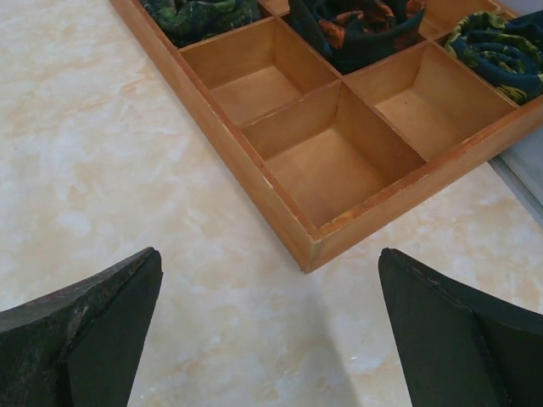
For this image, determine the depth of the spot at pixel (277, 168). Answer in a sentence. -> It's roughly 265 millimetres from the lens.
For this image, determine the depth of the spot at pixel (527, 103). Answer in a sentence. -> It's roughly 239 millimetres from the lens.
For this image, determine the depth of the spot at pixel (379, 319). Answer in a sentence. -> It's roughly 216 millimetres from the lens.
